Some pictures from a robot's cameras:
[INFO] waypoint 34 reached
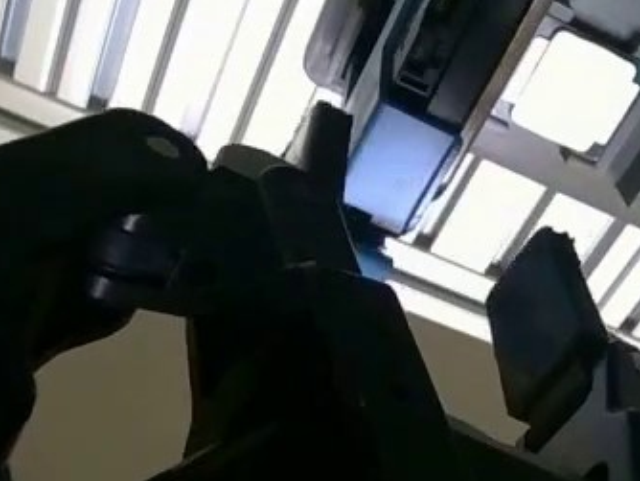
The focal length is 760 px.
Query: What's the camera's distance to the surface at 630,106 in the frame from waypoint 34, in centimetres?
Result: It's roughly 30.6 centimetres from the lens.
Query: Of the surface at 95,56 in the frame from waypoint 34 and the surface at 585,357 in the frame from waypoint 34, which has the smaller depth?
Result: The surface at 585,357 in the frame from waypoint 34, it seems.
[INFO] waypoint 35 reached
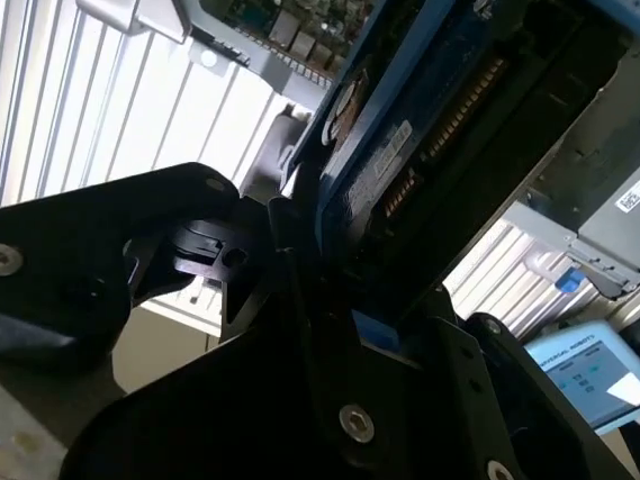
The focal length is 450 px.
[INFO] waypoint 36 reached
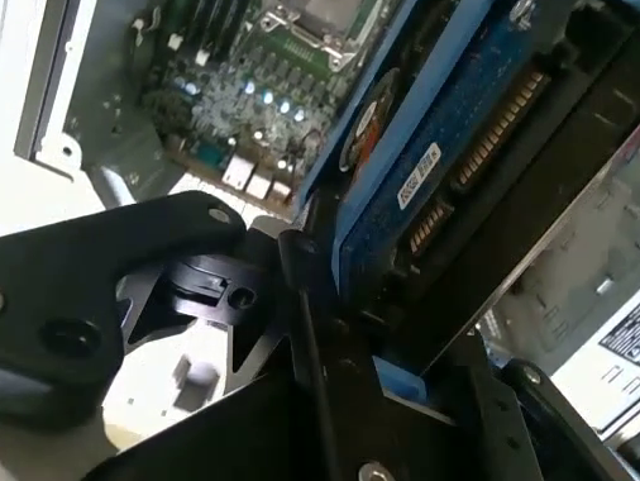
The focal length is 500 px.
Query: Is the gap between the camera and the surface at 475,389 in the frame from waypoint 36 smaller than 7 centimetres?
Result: No
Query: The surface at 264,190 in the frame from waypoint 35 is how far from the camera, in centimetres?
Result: Around 47.1 centimetres.
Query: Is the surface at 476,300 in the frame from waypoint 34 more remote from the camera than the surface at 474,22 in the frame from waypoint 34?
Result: Yes
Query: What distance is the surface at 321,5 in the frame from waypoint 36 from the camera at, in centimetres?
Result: 36.7 centimetres, roughly.
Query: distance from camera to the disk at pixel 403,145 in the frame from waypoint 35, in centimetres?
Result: The disk at pixel 403,145 in the frame from waypoint 35 sits about 10.4 centimetres away.
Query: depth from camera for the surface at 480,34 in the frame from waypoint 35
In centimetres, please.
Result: Depth: 9.0 centimetres.
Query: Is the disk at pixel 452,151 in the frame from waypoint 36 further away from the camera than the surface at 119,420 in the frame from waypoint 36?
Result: No
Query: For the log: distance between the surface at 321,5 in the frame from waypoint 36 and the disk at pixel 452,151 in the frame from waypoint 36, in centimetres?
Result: Roughly 31.0 centimetres in a straight line.
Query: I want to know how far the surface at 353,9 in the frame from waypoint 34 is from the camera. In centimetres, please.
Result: The camera is 30.1 centimetres from the surface at 353,9 in the frame from waypoint 34.
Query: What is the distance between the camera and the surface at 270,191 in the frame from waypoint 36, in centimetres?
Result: Roughly 42.0 centimetres from the viewpoint.
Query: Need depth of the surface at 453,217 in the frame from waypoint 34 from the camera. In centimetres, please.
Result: 36.7 centimetres from the camera.
